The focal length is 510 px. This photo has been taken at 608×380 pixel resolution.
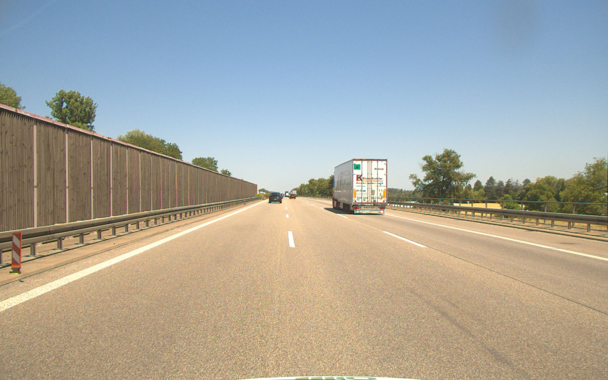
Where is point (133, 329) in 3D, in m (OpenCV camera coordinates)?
(-1.95, 1.51, 5.69)

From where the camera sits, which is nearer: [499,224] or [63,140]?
[63,140]

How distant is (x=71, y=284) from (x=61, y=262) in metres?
2.32

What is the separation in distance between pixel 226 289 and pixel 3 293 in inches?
130

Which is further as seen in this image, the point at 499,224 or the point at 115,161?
the point at 499,224

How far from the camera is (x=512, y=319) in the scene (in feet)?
20.3

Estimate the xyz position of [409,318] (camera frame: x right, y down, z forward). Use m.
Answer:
(1.22, 1.52, 6.20)

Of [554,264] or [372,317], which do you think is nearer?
[372,317]

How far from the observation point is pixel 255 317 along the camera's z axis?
6261mm

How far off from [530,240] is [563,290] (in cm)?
932

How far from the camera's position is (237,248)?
1389cm

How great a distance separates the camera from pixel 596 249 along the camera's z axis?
14.5 metres

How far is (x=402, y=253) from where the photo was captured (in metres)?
12.8

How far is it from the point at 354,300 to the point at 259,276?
2496 mm

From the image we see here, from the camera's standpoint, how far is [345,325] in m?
5.84

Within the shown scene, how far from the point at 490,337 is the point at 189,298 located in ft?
13.4

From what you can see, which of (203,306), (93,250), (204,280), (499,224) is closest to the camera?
(203,306)

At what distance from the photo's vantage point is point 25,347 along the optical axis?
16.4 feet

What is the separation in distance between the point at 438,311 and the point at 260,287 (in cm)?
292

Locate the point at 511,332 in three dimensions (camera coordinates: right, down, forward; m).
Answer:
(2.24, 1.53, 5.65)

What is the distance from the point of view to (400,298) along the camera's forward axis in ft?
24.3

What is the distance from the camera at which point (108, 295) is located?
748cm

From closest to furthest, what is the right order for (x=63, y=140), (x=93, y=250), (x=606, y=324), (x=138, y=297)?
(x=606, y=324) → (x=138, y=297) → (x=93, y=250) → (x=63, y=140)
